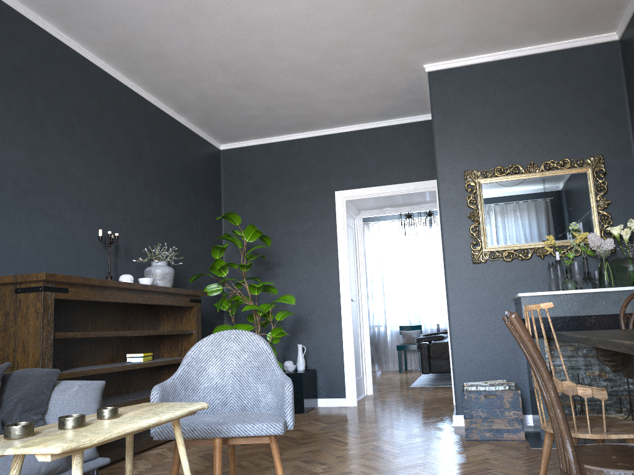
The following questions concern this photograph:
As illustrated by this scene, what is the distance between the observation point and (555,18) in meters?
4.09

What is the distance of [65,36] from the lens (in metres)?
4.00

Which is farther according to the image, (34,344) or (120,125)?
(120,125)

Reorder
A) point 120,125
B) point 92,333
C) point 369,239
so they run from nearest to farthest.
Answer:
1. point 92,333
2. point 120,125
3. point 369,239

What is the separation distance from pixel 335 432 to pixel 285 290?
6.85ft

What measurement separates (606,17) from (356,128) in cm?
263

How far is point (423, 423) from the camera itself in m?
4.43

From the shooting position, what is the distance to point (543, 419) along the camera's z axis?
214 centimetres

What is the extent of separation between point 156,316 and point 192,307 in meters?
0.35

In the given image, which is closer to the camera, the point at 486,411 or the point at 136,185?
the point at 486,411

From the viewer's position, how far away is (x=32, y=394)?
8.09 feet

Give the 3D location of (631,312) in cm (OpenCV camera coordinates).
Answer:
(203, 43, 353)

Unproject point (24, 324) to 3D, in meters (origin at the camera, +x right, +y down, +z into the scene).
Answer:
(-1.62, 0.43, 3.04)

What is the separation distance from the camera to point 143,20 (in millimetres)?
3858

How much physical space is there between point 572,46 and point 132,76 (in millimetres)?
3638

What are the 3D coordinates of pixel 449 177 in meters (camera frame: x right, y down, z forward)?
(1.10, -0.58, 4.57)

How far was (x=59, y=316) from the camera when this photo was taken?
3.66 metres

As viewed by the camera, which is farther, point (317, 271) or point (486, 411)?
point (317, 271)

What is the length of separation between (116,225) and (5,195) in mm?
1101

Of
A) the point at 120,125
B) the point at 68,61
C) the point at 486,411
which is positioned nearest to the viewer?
the point at 486,411

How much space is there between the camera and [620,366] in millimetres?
2378

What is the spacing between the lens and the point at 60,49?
3958mm

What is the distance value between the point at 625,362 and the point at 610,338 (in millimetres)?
890
